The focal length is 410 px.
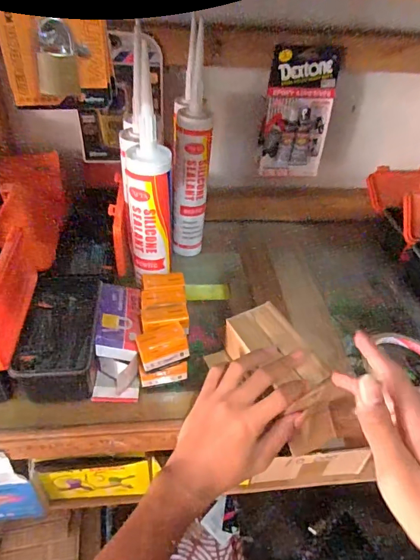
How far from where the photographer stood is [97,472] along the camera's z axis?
55.5 centimetres

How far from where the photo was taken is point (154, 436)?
1.420ft

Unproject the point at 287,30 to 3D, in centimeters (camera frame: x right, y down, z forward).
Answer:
(10.7, -34.7, 56.4)

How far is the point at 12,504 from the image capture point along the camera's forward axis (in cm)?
56.0

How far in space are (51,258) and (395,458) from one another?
0.433 meters

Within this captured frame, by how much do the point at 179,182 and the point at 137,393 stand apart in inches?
11.50

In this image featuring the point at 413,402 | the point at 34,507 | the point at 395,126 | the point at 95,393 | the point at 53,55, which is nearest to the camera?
the point at 53,55

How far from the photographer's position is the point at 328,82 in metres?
0.567

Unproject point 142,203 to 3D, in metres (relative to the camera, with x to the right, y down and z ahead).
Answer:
(-0.073, -0.083, 0.439)

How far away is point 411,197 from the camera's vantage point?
0.602 meters

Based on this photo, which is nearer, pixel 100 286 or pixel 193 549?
pixel 100 286

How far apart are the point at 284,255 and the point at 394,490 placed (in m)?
0.519

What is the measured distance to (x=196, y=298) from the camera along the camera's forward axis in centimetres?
80.3

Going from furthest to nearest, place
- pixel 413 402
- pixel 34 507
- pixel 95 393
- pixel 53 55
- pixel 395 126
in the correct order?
pixel 395 126
pixel 34 507
pixel 95 393
pixel 413 402
pixel 53 55

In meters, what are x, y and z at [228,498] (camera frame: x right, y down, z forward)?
(0.036, 0.423, 0.785)

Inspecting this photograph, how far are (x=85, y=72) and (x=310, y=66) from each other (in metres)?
0.397

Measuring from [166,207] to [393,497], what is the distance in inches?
13.25

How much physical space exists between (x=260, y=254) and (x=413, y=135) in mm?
334

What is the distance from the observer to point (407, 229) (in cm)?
60.5

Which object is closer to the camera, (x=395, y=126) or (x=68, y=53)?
(x=68, y=53)

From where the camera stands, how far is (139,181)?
425 mm

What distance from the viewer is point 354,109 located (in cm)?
64.6

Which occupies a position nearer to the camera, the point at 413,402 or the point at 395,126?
the point at 413,402
